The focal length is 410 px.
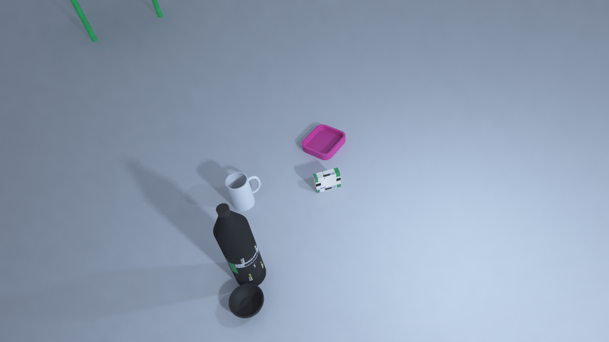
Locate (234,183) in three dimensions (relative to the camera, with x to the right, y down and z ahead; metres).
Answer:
(-0.224, 0.041, 1.328)

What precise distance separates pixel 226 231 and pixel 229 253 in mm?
78

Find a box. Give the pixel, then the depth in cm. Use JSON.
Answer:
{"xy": [327, 180], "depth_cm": 131.4}

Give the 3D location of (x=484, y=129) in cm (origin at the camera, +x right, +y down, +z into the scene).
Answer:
(63.7, -14.7, 145.5)

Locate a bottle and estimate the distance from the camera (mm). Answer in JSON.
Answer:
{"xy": [238, 246], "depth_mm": 996}

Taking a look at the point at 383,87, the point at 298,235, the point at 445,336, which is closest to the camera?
the point at 445,336

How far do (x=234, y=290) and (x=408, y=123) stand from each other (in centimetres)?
86.3

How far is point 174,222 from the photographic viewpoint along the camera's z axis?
4.387 feet

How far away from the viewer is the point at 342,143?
1475 mm

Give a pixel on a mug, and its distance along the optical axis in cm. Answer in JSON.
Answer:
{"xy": [242, 193], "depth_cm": 127.6}

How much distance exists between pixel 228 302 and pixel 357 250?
1.280 ft

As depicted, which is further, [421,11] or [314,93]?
[421,11]

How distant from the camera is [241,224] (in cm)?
98.4

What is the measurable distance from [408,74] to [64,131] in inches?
57.60

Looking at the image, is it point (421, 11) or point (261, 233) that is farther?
point (421, 11)

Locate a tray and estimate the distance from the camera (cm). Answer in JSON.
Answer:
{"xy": [323, 142], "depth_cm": 150.3}

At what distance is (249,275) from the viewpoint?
1.099 meters

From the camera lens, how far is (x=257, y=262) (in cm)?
109.4

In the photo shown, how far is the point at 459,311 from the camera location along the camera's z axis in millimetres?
1036

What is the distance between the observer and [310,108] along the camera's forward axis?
5.404 feet

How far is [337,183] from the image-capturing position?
1.339 m
